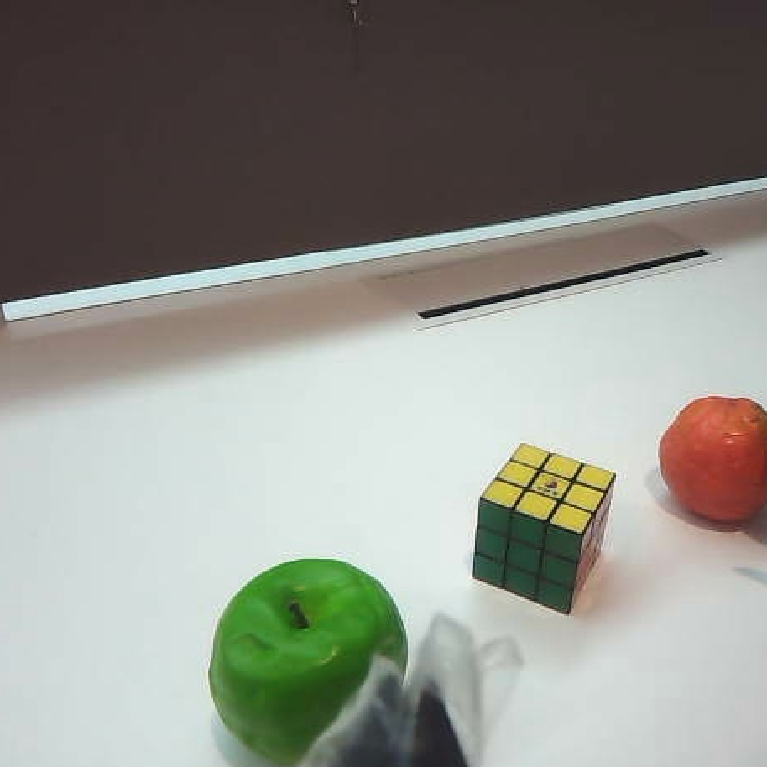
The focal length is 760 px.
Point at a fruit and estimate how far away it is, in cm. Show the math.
Pixel: (722, 448)
Endpoints: (723, 398), (723, 521)
Size in pixels = 521 − 398 = 123 px
Physical size ≈ 7.4 cm
Depth = focal length × physical size / size in pixels = 760 × 7.4 / 123 = 45.7 cm
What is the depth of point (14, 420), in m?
0.507
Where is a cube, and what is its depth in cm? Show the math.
Pixel: (542, 511)
Endpoints: (514, 593), (565, 457)
Size in pixels = √((565 − 514)² + (593 − 457)²) = 145 px
Physical size ≈ 7.8 cm
Depth = focal length × physical size / size in pixels = 760 × 7.8 / 145 = 40.9 cm
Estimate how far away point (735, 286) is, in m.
0.785
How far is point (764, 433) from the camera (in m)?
0.441
